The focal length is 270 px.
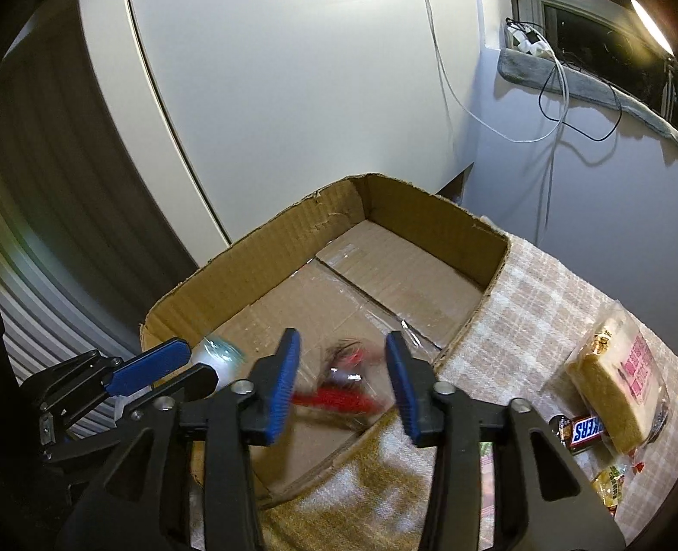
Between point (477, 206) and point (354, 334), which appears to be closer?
point (354, 334)

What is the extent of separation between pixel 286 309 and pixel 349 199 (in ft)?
0.412

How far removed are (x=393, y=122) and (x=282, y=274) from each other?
264mm

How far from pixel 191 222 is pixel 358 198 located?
0.167 m

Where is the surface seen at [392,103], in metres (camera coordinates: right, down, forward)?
(0.073, -0.235, 0.305)

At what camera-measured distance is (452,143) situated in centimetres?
46.6

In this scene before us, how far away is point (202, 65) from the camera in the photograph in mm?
141

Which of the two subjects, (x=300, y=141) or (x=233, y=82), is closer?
(x=233, y=82)

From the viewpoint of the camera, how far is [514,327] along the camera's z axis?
18.5cm

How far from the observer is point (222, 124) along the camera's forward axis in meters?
0.186

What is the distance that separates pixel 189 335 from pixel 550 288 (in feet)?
1.111

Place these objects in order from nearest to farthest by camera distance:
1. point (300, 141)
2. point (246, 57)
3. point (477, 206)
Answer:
point (246, 57) → point (300, 141) → point (477, 206)

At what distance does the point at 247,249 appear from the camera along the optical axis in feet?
0.710

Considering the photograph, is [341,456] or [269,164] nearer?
[341,456]

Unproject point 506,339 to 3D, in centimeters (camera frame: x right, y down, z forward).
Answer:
(13.5, 5.3, 18.1)

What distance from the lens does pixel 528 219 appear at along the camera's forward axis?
0.556 metres

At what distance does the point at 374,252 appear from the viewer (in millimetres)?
256

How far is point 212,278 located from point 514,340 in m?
0.254

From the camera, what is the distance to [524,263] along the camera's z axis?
0.221m

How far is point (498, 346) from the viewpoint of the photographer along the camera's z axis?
18.0cm

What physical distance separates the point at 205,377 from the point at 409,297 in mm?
166

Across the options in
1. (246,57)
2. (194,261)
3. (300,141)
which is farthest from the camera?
(300,141)

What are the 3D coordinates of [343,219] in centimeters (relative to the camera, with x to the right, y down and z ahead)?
(0.4, -5.7, 27.1)
